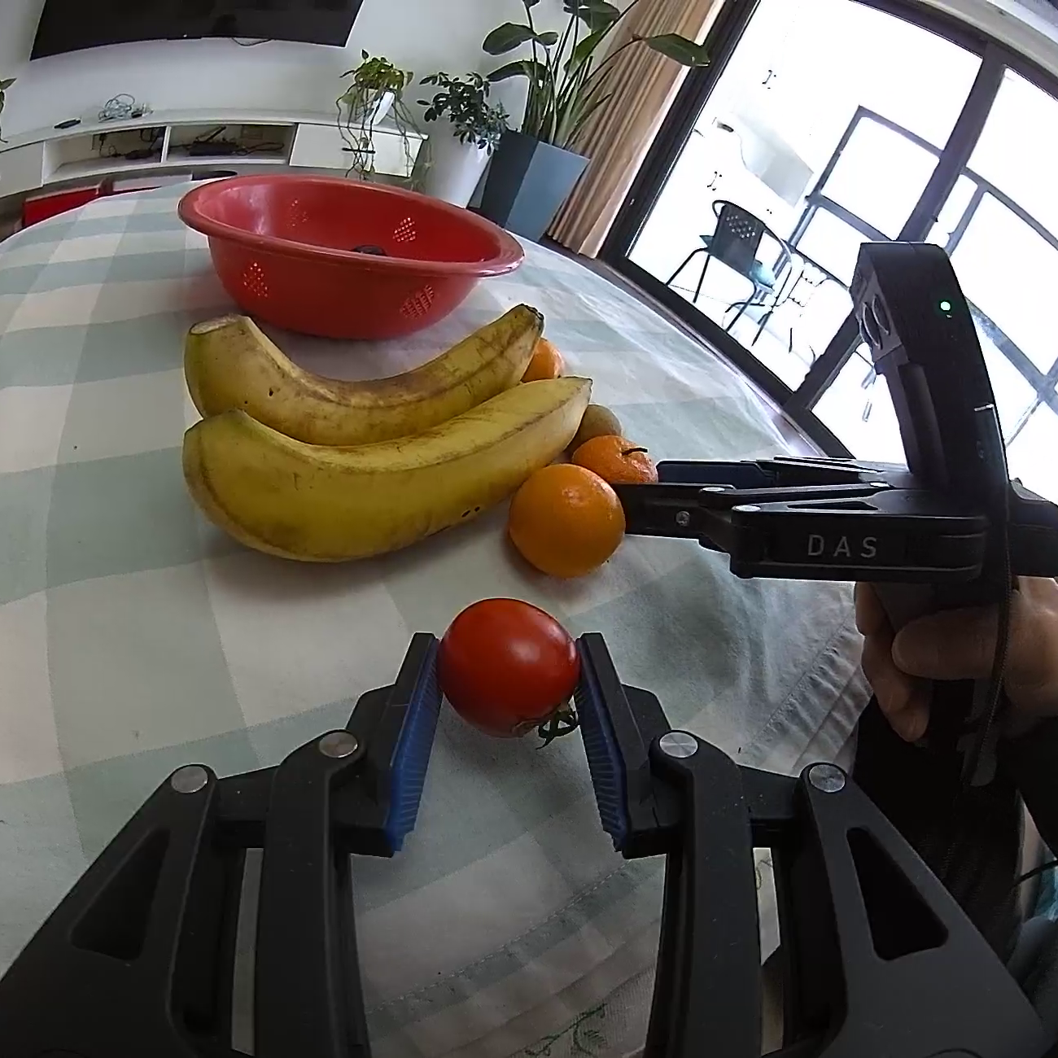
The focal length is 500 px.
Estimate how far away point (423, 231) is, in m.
0.303
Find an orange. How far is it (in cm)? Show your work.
Pixel: (564, 519)
Edge pixels: (526, 481), (605, 560)
Apparent size = sqrt((605 - 526)^2 + (560 - 481)^2) = 112 px
True size ≈ 3.8 cm
Distance = focal length * true size / apparent size = 500 * 3.8 / 112 = 17.0 cm
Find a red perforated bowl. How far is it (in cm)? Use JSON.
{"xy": [316, 255], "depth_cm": 16.3}
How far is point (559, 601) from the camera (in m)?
0.171
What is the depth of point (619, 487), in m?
0.182
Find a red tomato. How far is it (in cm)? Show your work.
Pixel: (505, 662)
Edge pixels: (457, 616), (553, 712)
Apparent size = sqrt((553 - 457)^2 + (712 - 616)^2) = 136 px
True size ≈ 3.0 cm
Distance = focal length * true size / apparent size = 500 * 3.0 / 136 = 11.0 cm
